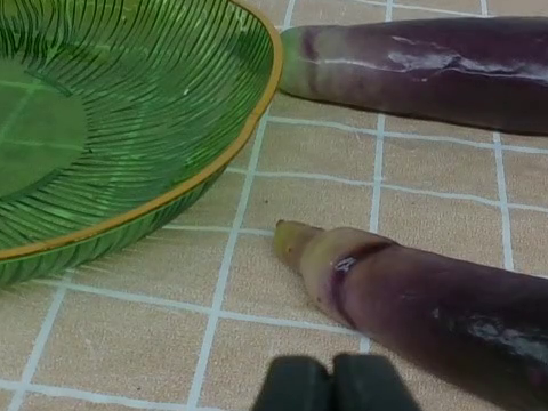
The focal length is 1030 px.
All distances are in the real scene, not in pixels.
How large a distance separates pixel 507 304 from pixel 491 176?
4.59 inches

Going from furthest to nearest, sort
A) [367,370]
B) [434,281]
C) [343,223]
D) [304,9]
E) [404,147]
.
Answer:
[304,9] → [404,147] → [343,223] → [434,281] → [367,370]

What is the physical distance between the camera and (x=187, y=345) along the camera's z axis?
1.052ft

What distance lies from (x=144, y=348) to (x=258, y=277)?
1.92 inches

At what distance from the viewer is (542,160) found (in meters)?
0.418

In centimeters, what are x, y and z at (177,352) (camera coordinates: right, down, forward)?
(-2.9, 4.5, 31.8)

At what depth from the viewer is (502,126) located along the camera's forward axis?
425 mm

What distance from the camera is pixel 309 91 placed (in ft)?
1.430

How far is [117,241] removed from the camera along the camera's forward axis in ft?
1.059

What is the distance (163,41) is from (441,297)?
0.191 meters

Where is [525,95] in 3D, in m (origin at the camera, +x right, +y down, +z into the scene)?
(0.100, -0.044, 0.408)

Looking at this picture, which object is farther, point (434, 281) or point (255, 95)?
point (255, 95)

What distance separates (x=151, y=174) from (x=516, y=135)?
6.17 inches

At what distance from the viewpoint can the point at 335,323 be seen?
1.090 feet

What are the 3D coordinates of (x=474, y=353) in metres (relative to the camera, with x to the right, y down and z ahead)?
(0.057, 0.042, 0.295)

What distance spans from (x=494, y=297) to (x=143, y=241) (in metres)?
0.124

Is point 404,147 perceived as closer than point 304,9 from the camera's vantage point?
Yes

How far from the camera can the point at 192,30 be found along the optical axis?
16.92 inches

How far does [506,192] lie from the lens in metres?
0.397

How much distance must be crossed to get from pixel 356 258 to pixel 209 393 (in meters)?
0.061

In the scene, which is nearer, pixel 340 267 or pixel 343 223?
pixel 340 267

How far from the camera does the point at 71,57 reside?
0.446 meters

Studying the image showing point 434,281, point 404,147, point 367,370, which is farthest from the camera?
point 404,147
